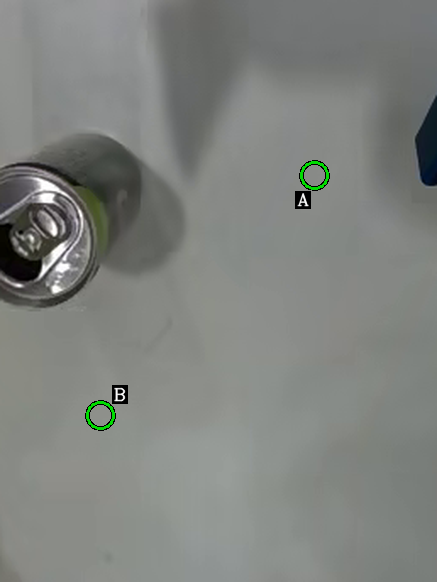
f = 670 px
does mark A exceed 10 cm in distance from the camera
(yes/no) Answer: yes
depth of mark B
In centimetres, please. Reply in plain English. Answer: About 37.3 cm.
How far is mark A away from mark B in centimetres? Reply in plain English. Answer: I'd say 17.5 cm.
